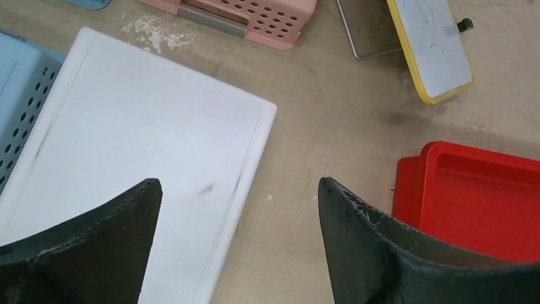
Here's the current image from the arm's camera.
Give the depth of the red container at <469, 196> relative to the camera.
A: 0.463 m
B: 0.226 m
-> A
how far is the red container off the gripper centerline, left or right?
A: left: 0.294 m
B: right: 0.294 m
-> B
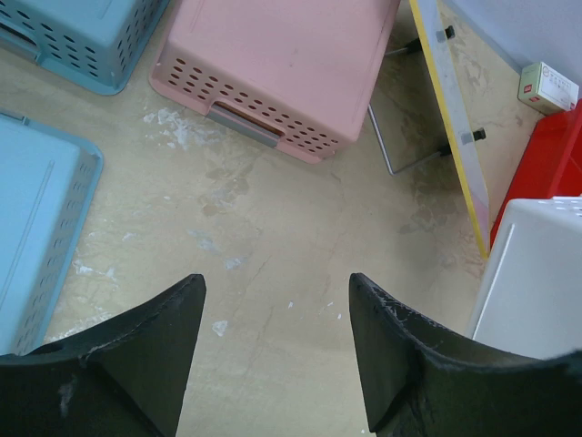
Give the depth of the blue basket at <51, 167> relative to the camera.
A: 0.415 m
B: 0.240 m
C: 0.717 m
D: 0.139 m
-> B
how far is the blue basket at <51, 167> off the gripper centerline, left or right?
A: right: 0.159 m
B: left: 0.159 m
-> B
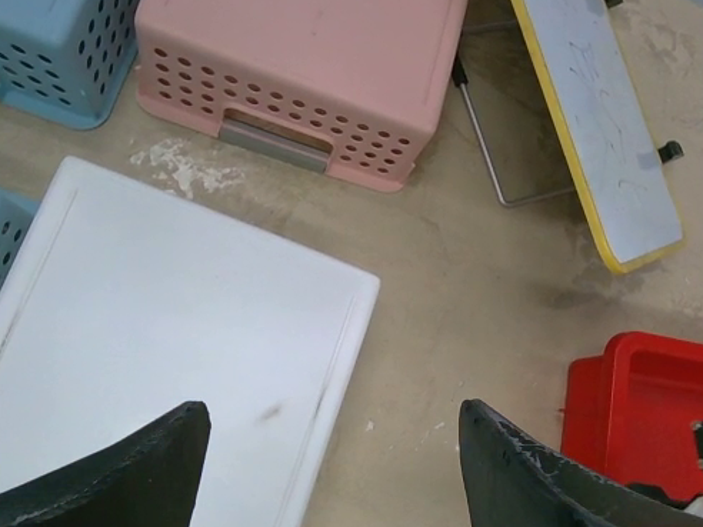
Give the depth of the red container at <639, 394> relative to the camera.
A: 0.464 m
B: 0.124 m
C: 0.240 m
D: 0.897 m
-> A
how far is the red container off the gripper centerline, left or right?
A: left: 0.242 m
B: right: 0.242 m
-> B
